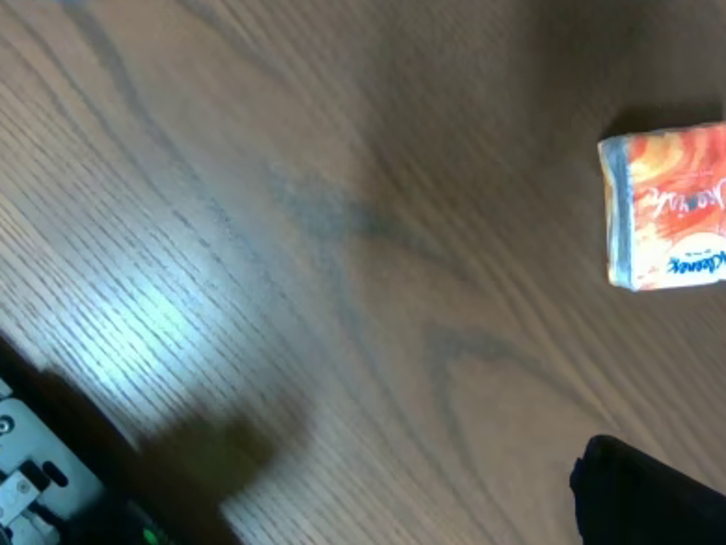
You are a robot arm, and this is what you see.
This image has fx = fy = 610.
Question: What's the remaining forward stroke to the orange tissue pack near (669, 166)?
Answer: Approx. 7.6 in

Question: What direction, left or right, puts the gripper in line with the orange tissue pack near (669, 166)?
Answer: Right

